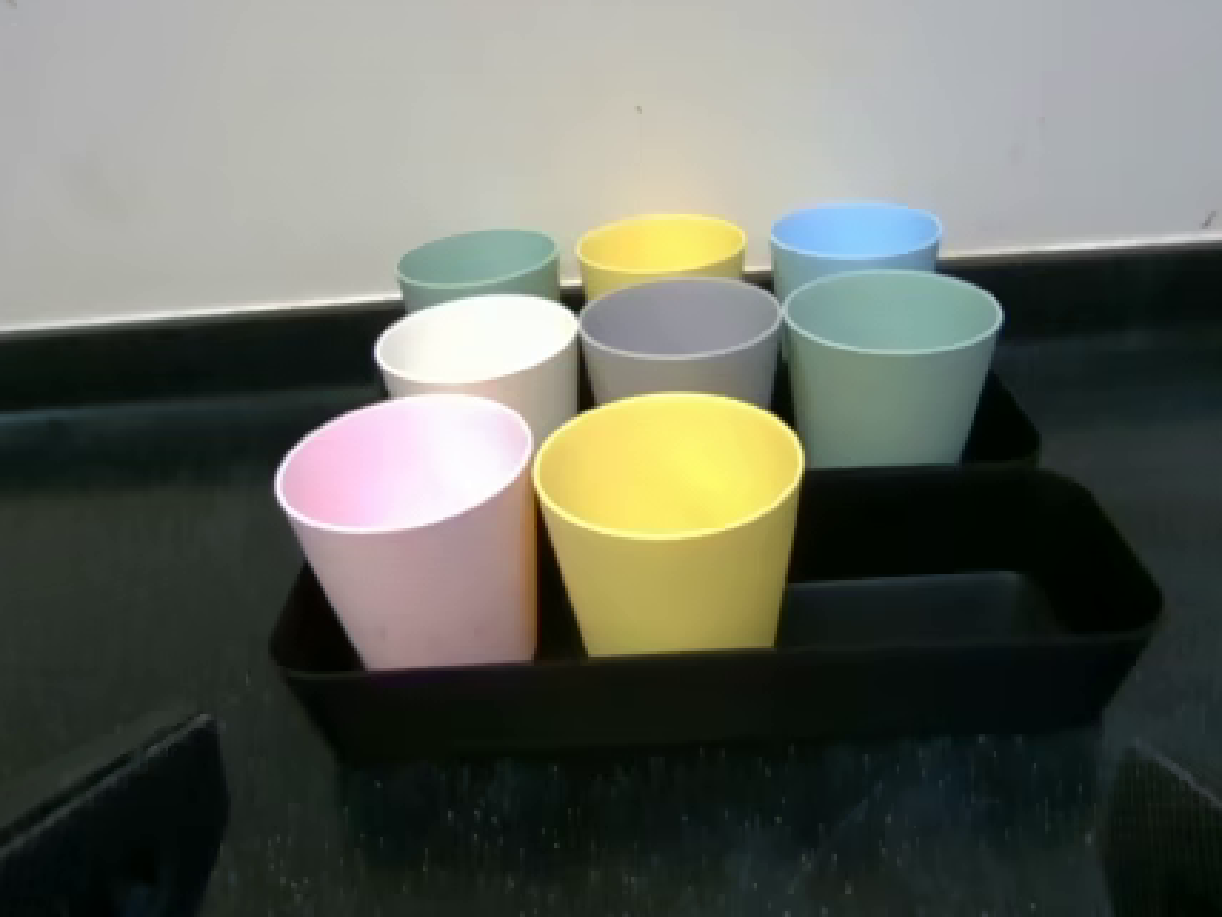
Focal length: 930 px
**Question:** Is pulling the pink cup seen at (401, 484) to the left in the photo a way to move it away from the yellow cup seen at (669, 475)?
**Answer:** Yes

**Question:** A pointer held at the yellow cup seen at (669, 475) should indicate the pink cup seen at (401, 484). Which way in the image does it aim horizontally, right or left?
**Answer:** Left

